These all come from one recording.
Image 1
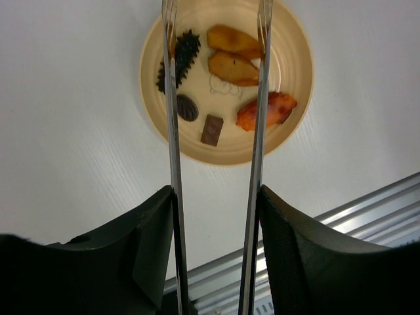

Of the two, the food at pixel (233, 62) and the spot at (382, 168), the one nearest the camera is the food at pixel (233, 62).
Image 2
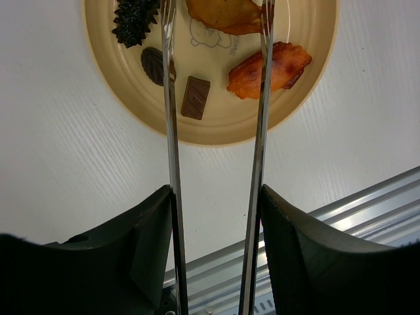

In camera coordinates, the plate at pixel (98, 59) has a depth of 8.0 inches.
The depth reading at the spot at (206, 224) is 12.0 inches.
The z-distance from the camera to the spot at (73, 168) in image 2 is 10.2 inches.
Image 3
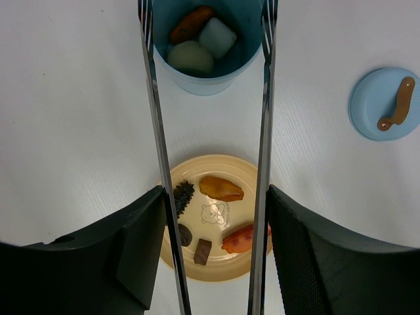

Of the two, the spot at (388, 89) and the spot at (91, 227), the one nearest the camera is the spot at (91, 227).
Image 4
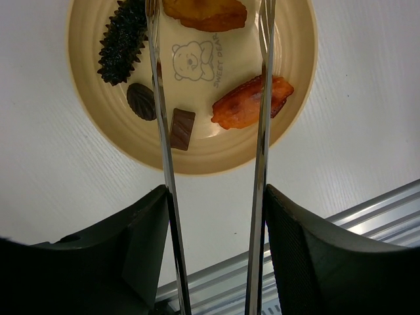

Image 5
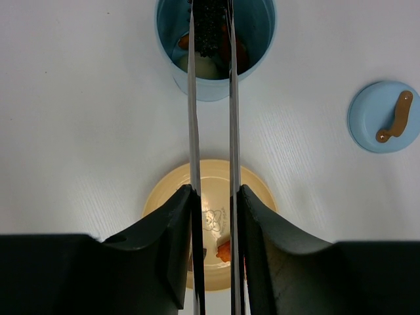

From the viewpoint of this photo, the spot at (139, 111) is 14.5 inches away.
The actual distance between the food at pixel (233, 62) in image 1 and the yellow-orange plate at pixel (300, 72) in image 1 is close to 3.3 inches.
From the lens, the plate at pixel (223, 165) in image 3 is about 14.7 inches away.
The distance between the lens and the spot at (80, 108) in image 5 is 14.3 inches.
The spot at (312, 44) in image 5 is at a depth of 14.6 inches.
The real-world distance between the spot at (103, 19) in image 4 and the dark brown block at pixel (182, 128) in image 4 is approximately 4.2 inches.
